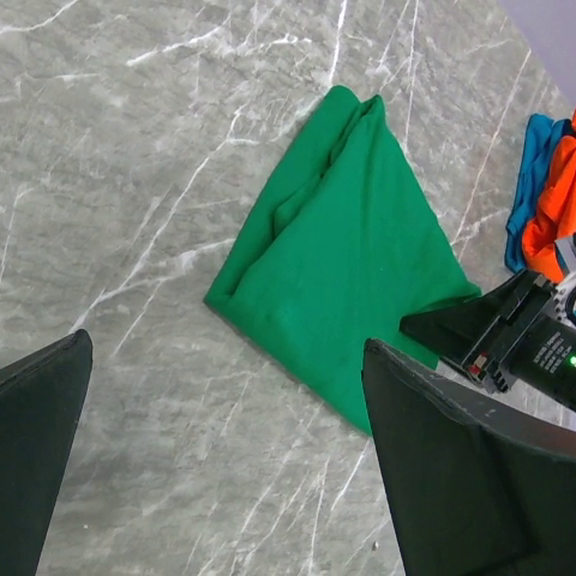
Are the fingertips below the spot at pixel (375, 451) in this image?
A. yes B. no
B.

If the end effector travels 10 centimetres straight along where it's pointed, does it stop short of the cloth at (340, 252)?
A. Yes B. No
A.

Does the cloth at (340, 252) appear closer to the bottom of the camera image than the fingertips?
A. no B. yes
A.

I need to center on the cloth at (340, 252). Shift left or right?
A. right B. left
A.

